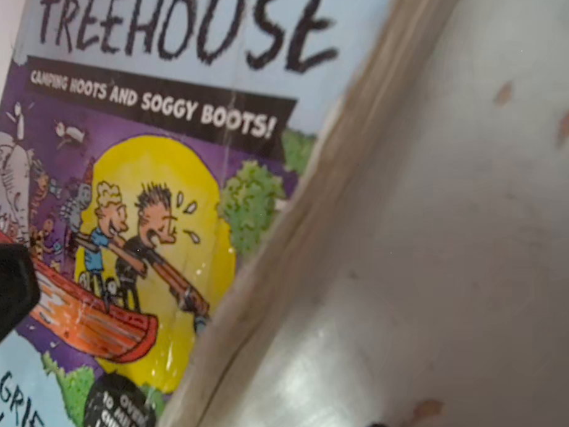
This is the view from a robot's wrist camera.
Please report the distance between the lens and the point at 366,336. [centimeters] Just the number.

11

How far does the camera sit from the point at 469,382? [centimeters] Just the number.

10

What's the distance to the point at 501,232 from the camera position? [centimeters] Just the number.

10

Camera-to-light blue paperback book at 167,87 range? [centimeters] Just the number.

10

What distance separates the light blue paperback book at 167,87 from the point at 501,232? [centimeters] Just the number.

8

